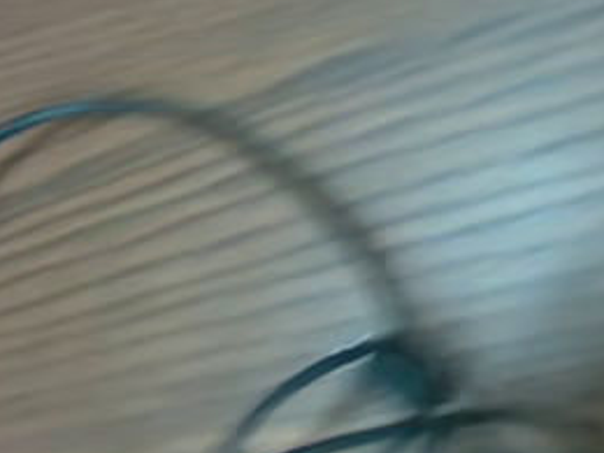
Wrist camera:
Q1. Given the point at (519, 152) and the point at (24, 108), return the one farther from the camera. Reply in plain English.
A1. Of the point at (519, 152) and the point at (24, 108), the one with the larger depth is the point at (24, 108).

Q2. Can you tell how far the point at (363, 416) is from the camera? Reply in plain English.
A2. Measured from the camera, the point at (363, 416) is 23.7 cm away.

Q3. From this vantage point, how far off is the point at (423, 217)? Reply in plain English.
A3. The z-distance from the camera to the point at (423, 217) is 23.5 cm.

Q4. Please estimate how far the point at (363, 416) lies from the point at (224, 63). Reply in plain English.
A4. Measured in 3D, the distance from the point at (363, 416) to the point at (224, 63) is 12.7 cm.

